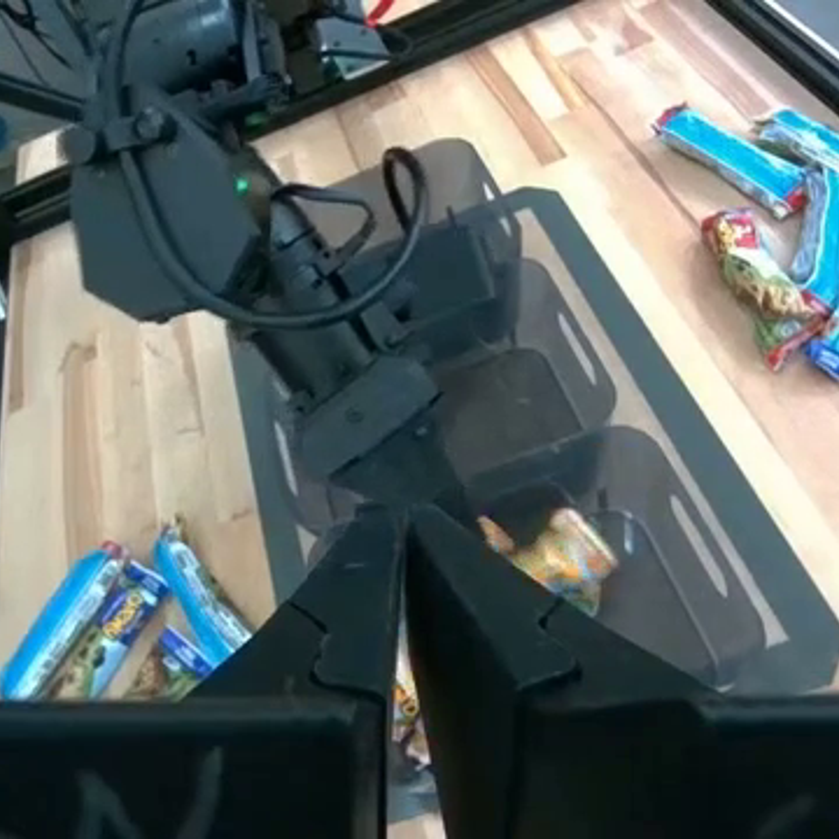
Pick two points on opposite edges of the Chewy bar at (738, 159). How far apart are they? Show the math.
True size ≈ 12.8 cm
Edge pixels: (666, 110), (803, 203)
Apparent size = √((803 − 666)² + (203 − 110)²) = 166 px
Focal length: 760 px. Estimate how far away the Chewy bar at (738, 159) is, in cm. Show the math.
Distance from the camera = focal length × true size / apparent size = 760 × 12.8 / 166 = 58.6 cm
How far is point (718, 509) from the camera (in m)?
0.440
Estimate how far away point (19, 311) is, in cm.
74.8
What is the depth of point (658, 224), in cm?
56.6
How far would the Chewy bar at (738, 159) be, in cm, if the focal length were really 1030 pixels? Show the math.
Distance from the camera = focal length × true size / apparent size = 1030 × 12.8 / 166 = 79.4 cm
